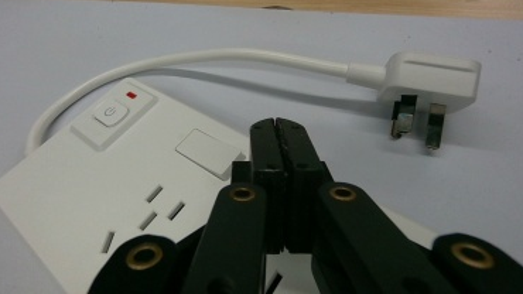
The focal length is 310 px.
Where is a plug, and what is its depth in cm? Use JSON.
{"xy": [424, 82], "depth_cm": 12.8}
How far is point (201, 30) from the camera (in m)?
0.232
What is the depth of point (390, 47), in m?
0.190
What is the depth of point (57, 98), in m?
0.207
